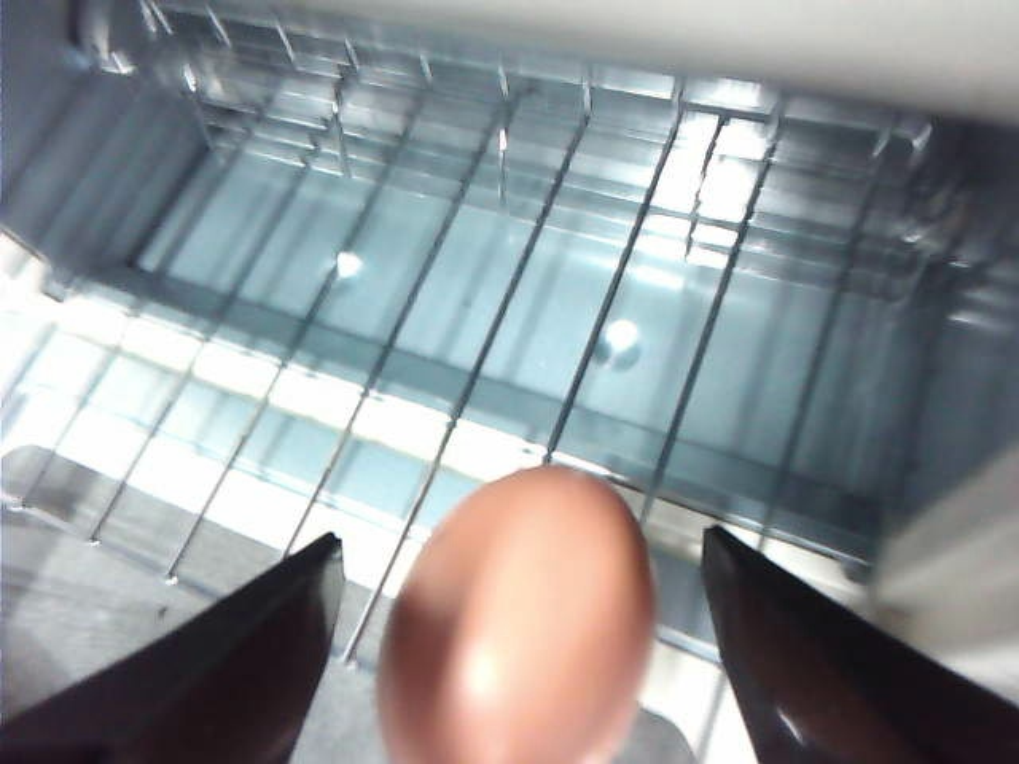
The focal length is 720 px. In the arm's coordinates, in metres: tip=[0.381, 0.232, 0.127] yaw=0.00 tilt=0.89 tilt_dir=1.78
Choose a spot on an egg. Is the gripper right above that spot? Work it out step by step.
Egg: pixel (524, 623)
Spot straight below the gripper: (527, 552)
Gap right in the image ≈ 0.002 m
Gap up in the image ≈ -0.013 m
Image right, in the arm's axes = (cos(yaw), sin(yaw)) = (cos(0.00), sin(0.00)) = (1.000, 0.000)
Image up, in the arm's axes = (-sin(yaw), cos(yaw)) = (0.000, 1.000)
Move = gap right · image right + gap up · image up = 0.002 · (1.000, 0.000) + (-0.013) · (0.000, 1.000) = (0.002, -0.013) m
Goal = tip + move = (0.381, 0.232) + (0.002, -0.013) = (0.383, 0.219) m
Distance to move = √(0.002² + (-0.013)²) = 0.013 m
Lined up (within 0.02 m)? 0.013 < 0.02, so yes
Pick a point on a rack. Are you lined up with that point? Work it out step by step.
Rack: pixel (480, 319)
Spot straight below the gripper: (527, 552)
Gap right in the image ≈ -0.033 m
Gap up in the image ≈ 0.098 m
Image right, in the arm's axes = (cos(yaw), sin(yaw)) = (cos(0.00), sin(0.00)) = (1.000, 0.000)
Image up, in the arm's axes = (-sin(yaw), cos(yaw)) = (0.000, 1.000)
Move = gap right · image right + gap up · image up = -0.033 · (1.000, 0.000) + 0.098 · (0.000, 1.000) = (-0.033, 0.098) m
Goal = tip + move = (0.381, 0.232) + (-0.033, 0.098) = (0.348, 0.330) m
Distance to move = √((-0.033)² + 0.098²) = 0.103 m
Lined up (within 0.02 m)? 0.103 ≥ 0.02, so no
